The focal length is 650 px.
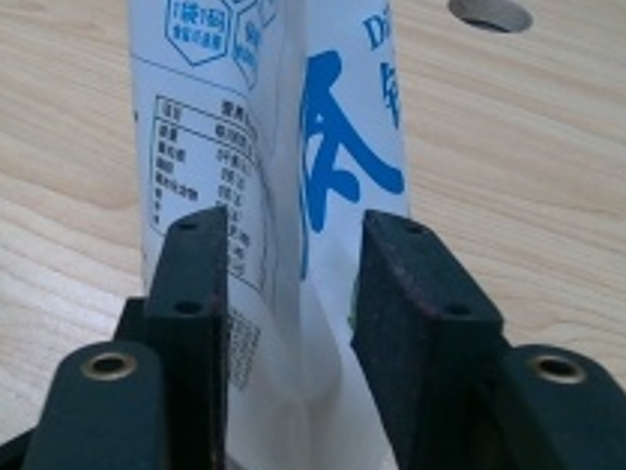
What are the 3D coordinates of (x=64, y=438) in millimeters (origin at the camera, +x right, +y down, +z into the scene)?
(-23, 19, 59)

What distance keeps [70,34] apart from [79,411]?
0.976ft

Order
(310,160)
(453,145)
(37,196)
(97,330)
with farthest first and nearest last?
(453,145) → (37,196) → (97,330) → (310,160)

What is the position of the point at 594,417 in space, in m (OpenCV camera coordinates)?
(0.028, 0.018, 0.068)

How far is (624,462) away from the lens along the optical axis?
62 mm

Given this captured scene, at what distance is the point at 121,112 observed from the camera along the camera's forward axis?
0.28 metres

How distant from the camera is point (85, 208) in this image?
23.2 cm

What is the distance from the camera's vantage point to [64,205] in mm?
232

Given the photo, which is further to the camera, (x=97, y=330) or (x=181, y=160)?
(x=97, y=330)

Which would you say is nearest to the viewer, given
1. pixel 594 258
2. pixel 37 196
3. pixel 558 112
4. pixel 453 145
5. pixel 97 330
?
pixel 97 330

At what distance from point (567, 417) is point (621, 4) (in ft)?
1.39

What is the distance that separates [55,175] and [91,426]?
0.665 ft

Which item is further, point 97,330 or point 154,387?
point 97,330

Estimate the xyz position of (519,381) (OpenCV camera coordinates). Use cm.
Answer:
(2.2, 1.6, 7.2)

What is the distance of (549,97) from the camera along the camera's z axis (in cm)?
33.2

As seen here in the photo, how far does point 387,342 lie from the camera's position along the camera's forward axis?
0.09 m

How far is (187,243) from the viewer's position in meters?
0.09

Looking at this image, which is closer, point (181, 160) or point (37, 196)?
point (181, 160)

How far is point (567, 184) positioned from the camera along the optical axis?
0.933ft

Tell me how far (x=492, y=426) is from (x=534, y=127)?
0.26 meters

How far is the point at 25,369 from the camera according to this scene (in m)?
0.18

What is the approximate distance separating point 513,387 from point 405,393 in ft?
0.06

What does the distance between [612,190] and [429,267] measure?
0.23m
